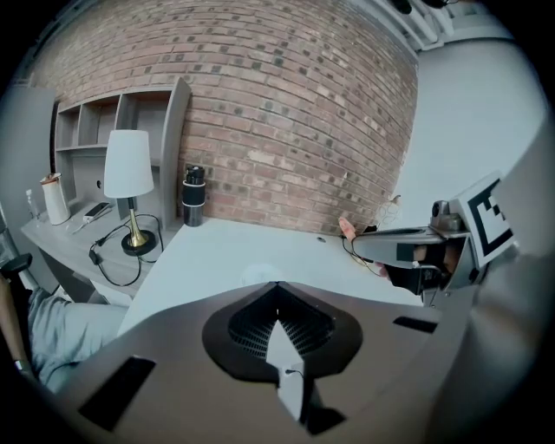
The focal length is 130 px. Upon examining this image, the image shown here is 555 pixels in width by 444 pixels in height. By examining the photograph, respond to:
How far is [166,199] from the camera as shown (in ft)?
1.430

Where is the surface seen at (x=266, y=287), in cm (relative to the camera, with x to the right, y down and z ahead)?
(-0.8, 5.3, 9.6)

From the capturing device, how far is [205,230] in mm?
528

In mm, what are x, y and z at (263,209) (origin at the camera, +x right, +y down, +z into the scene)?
(-68, -57, 673)

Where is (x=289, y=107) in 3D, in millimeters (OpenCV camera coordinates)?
(57, -502, 472)

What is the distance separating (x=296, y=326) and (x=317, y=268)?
1.564ft

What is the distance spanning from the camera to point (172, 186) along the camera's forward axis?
472mm

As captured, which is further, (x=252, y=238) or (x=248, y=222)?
(x=248, y=222)

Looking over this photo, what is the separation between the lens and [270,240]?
60.7cm

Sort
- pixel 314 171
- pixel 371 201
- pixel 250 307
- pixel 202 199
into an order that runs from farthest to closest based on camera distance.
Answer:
pixel 371 201, pixel 314 171, pixel 202 199, pixel 250 307

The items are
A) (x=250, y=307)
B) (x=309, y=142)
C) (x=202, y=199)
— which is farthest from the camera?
(x=309, y=142)

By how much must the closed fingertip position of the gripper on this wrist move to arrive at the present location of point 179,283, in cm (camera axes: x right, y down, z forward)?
(-26.5, 11.4, 17.3)

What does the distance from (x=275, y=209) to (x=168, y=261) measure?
519mm

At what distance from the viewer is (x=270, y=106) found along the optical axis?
0.459 metres

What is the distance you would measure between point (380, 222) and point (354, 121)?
0.543 m

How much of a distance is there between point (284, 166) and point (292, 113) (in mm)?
253

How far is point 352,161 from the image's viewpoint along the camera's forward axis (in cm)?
64.5

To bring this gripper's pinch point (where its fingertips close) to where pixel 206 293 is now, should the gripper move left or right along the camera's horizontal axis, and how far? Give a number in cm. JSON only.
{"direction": "left", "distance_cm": 18.6}

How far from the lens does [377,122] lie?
1.824 feet

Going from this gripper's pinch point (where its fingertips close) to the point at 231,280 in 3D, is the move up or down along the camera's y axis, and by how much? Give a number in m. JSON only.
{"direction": "down", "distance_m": 0.121}

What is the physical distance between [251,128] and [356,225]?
0.906m

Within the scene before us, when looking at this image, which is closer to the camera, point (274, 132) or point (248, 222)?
point (274, 132)

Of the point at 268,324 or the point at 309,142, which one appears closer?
the point at 268,324

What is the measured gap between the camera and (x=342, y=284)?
0.452 metres

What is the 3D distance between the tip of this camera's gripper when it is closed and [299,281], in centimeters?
35.4

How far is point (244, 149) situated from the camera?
1.725 feet

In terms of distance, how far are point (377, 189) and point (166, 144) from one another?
1175mm
